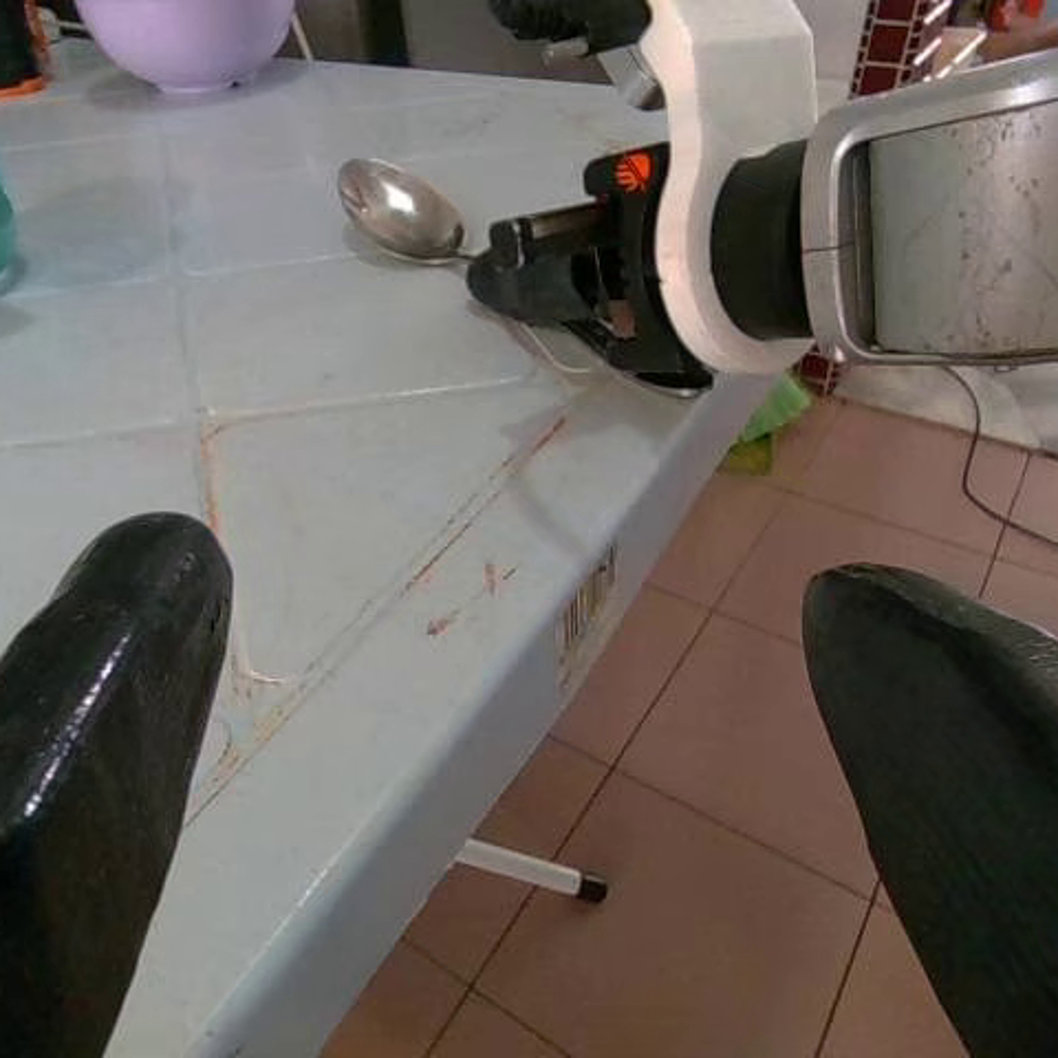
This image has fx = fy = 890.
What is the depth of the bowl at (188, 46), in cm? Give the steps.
Real size ≈ 10.9 cm
Edges: (100, 46), (278, 46)
Size in pixels = 278 - 100 = 178 px
Depth = focal length * real size / size in pixels = 890 * 10.9 / 178 = 54.5 cm
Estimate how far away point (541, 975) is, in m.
0.836
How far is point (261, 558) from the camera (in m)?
0.220
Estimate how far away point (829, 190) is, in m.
0.177
